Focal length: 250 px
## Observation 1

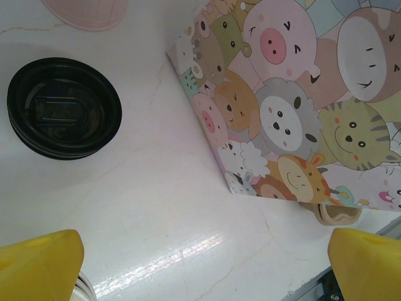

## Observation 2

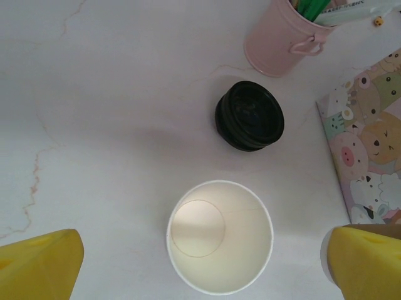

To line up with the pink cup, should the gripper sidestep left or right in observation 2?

right

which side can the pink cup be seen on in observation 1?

left

